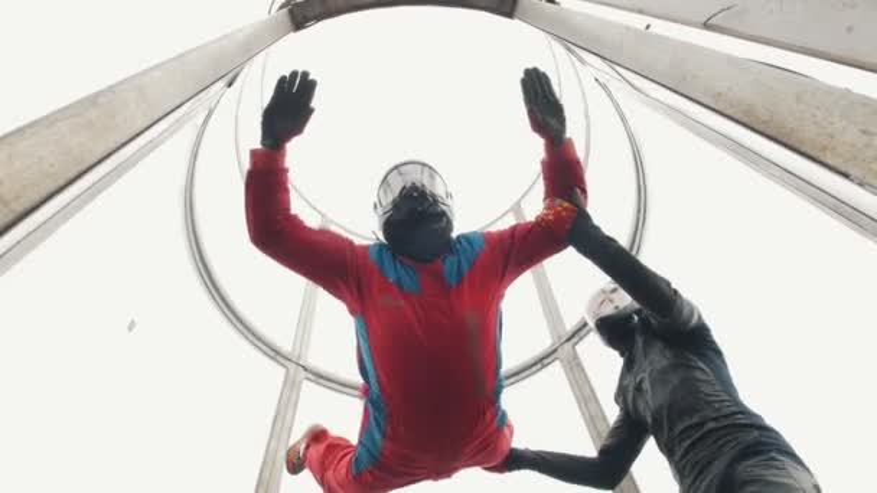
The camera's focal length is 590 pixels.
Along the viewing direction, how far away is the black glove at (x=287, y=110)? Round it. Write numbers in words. one hundred fifty-four centimetres
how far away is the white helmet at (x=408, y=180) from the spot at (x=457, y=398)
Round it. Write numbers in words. sixty-one centimetres
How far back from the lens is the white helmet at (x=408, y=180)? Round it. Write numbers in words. one hundred sixty-five centimetres
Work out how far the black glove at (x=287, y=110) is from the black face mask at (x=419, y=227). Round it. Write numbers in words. forty-six centimetres
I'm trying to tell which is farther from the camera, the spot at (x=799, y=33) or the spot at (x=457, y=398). the spot at (x=457, y=398)
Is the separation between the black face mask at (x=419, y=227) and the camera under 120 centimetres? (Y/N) N
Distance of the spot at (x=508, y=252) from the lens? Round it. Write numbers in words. one hundred fifty-eight centimetres
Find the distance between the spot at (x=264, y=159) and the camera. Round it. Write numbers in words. one hundred fifty centimetres
